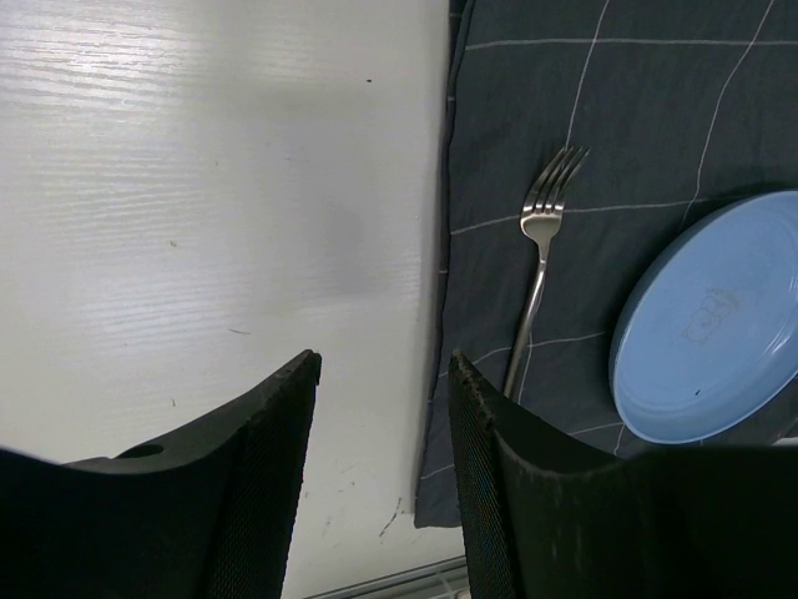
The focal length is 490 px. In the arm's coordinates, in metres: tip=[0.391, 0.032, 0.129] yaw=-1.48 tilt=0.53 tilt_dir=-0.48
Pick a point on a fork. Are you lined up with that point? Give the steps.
Fork: pixel (541, 212)
Spot straight below the gripper: (319, 243)
Gap right in the picture ~ 0.125 m
Gap up in the picture ~ 0.009 m
Picture right, in the arm's axes = (cos(yaw), sin(yaw)) = (cos(-1.48), sin(-1.48)) = (0.091, -0.996)
Picture up, in the arm's axes = (-sin(yaw), cos(yaw)) = (0.996, 0.091)
Move = gap right * picture right + gap up * picture up = 0.125 * (0.091, -0.996) + 0.009 * (0.996, 0.091) = (0.020, -0.124) m
Target = tip + move = (0.391, 0.032) + (0.020, -0.124) = (0.411, -0.092) m
Length of the move = sqrt(0.020**2 + (-0.124)**2) = 0.126 m
Lined up (within 0.02 m)? 0.126 >= 0.02, so no
